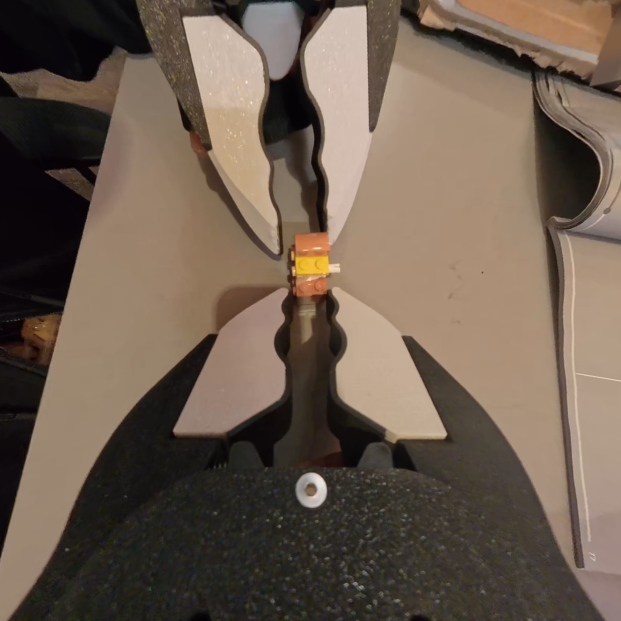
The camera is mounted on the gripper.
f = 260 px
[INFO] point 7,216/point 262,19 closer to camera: point 262,19
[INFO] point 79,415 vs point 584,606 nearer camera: point 584,606
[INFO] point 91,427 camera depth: 132 mm
